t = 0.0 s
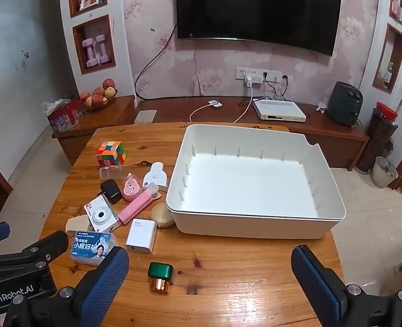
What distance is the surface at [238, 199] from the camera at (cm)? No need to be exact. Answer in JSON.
{"answer_cm": 41}
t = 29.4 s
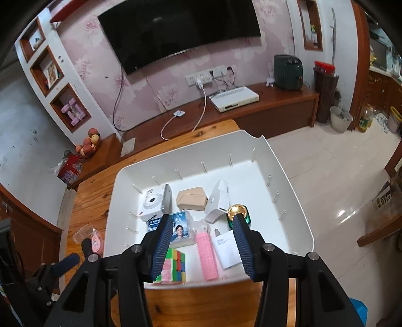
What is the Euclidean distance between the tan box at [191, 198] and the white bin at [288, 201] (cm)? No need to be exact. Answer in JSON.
{"answer_cm": 18}
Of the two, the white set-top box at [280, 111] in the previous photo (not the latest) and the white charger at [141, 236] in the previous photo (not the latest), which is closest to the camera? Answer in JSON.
{"answer": "white charger"}
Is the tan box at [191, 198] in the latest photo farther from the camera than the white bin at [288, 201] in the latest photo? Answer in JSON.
{"answer": true}
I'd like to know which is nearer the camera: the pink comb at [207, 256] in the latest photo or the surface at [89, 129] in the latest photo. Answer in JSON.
{"answer": "pink comb at [207, 256] in the latest photo"}
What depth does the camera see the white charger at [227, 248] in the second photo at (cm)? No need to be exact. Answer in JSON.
{"answer_cm": 22}
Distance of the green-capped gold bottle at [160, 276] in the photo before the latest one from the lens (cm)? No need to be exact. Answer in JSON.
{"answer_cm": 26}
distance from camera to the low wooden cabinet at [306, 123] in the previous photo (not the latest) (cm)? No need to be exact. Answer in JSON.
{"answer_cm": 120}
